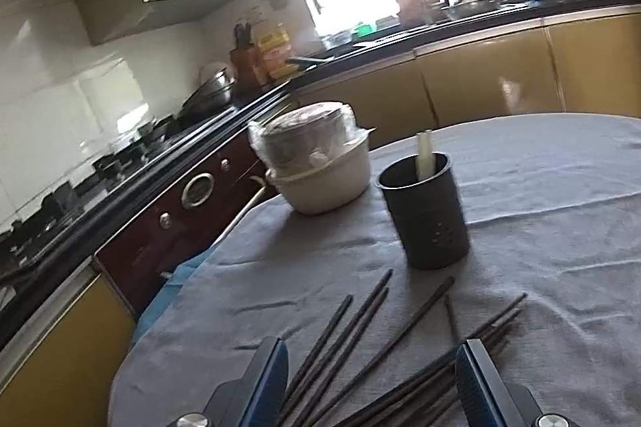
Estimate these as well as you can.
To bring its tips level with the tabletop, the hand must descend 6.3 inches.
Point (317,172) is 3.0 inches above the tabletop.
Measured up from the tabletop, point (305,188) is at 2.2 inches.
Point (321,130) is 5.0 inches above the tabletop.
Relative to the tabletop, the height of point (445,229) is 1.6 inches.
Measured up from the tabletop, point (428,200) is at 3.1 inches.
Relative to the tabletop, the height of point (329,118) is 5.3 inches.
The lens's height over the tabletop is 9.9 inches.
